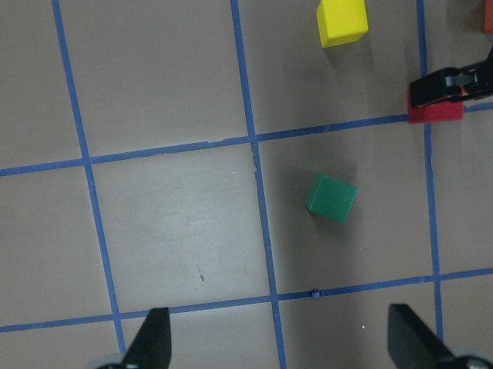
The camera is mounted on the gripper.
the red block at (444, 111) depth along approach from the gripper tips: 0.30 m
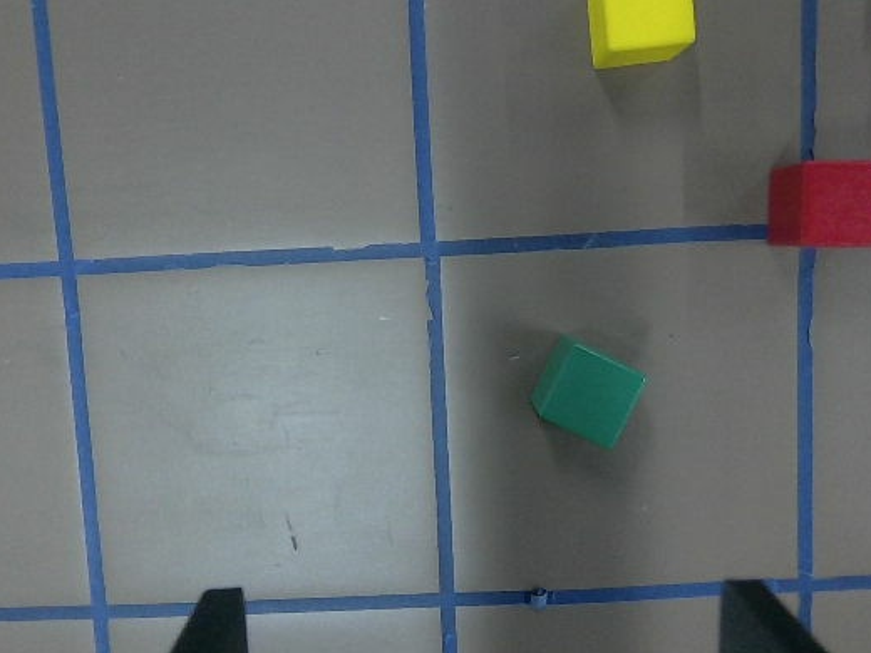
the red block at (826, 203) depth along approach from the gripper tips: 0.30 m
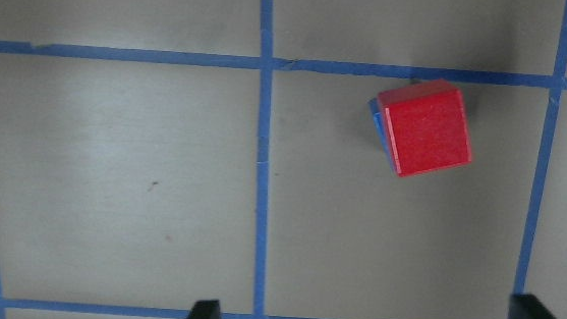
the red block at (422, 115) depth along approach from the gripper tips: 0.15 m
